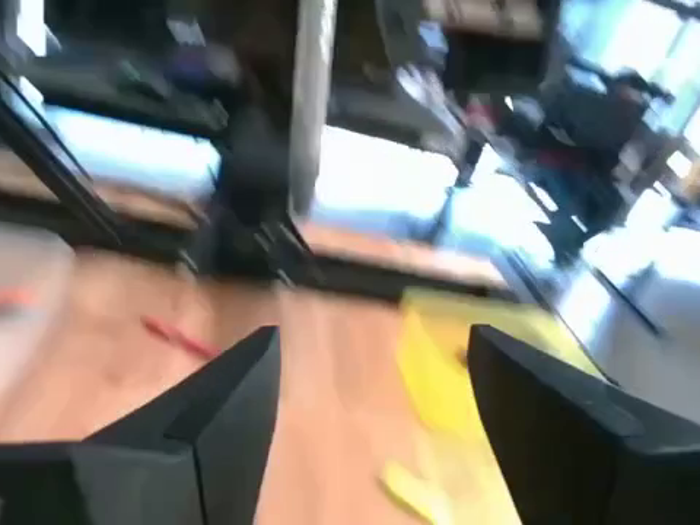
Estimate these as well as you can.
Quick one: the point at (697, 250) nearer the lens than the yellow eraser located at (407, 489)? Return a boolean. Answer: False
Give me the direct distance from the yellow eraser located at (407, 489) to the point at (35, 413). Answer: 278 millimeters
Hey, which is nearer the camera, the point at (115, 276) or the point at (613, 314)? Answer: The point at (115, 276)
